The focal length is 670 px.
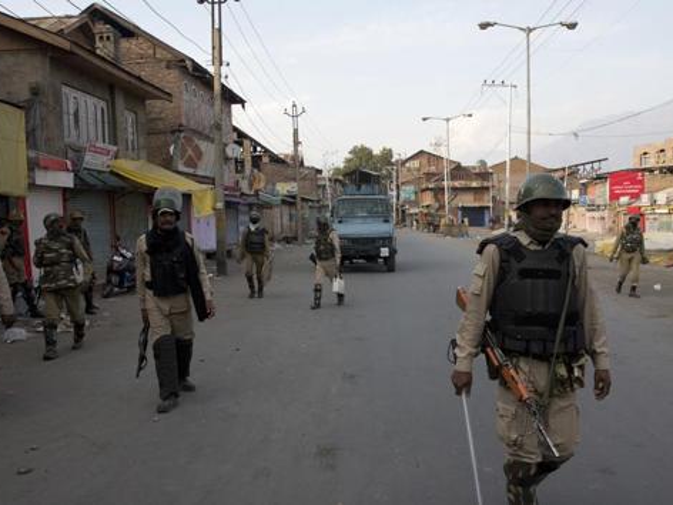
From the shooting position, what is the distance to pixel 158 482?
399 centimetres

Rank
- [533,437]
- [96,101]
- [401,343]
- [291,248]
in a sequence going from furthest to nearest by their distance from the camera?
[291,248], [96,101], [401,343], [533,437]

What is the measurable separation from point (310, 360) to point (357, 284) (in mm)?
8703

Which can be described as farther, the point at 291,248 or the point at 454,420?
the point at 291,248

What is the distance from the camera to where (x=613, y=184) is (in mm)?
44906

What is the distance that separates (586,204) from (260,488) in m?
59.0

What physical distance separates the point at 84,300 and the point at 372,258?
9251mm

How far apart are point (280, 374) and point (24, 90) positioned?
10.2 m

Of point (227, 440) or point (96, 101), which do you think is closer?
point (227, 440)

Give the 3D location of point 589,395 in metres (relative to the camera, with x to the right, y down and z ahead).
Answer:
(2.18, 1.23, 5.79)

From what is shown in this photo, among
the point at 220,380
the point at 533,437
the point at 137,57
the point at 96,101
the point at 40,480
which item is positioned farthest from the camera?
the point at 137,57

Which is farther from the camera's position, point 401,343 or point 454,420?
point 401,343

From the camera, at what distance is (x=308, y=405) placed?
5644 millimetres

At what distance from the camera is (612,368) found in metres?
6.96

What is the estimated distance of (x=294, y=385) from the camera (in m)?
6.36

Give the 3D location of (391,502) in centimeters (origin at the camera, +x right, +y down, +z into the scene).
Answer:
(30, 137, 369)

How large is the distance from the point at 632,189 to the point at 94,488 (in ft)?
147

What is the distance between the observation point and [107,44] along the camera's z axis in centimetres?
2138

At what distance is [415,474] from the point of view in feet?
13.4

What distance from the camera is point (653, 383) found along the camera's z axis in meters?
6.29

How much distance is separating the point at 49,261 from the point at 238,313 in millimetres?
4097

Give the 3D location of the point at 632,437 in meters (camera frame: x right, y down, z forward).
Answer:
(2.08, 1.30, 4.72)

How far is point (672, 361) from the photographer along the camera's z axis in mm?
7226
